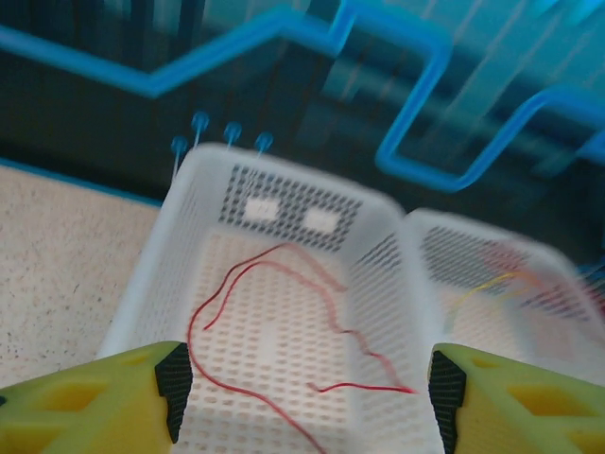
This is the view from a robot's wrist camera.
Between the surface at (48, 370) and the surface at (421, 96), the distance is four hundred thirty millimetres.
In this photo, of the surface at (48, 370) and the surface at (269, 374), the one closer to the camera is the surface at (48, 370).
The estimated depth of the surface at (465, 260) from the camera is five hundred eighteen millimetres.
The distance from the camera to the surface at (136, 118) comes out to four hundred six millimetres.
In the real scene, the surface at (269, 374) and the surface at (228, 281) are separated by one hundred thirteen millimetres, point to point.
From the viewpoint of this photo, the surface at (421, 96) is three hundred eighty-one millimetres away.
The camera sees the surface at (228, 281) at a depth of four hundred eighteen millimetres.
